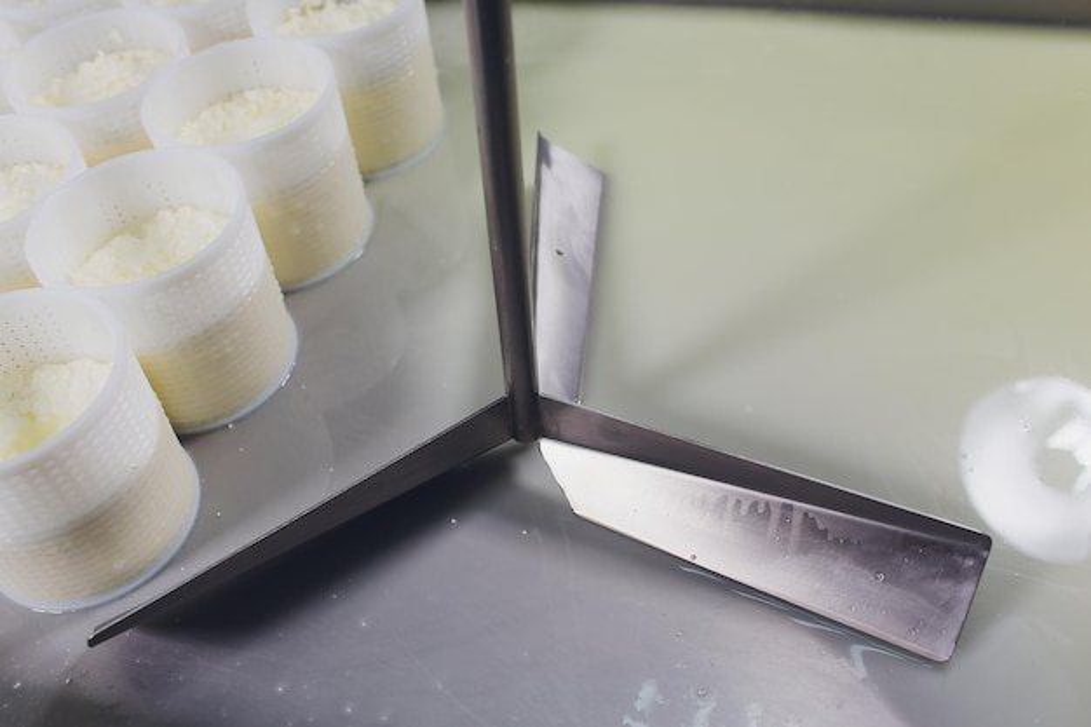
Query: How long is the white cheese curd located at column 150, row 246, as best you can tell?
Result: 8.5 cm.
Query: please estimate depth for the white cheese curd located at column 150, row 246
Result: 74.1 cm.
